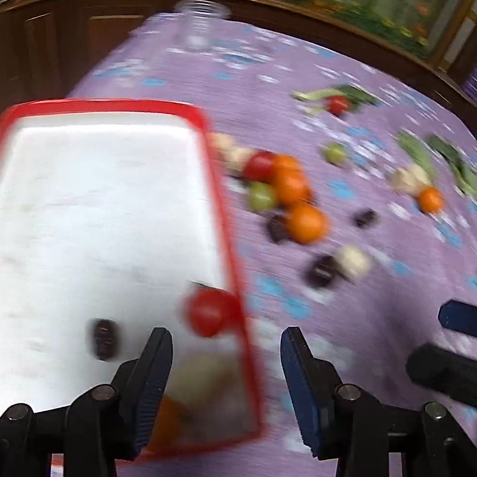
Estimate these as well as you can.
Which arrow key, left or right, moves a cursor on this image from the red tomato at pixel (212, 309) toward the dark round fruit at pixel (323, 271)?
right

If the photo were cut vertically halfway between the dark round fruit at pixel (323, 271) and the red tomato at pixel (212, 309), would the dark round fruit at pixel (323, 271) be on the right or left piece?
right

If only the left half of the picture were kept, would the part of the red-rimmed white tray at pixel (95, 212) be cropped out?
no

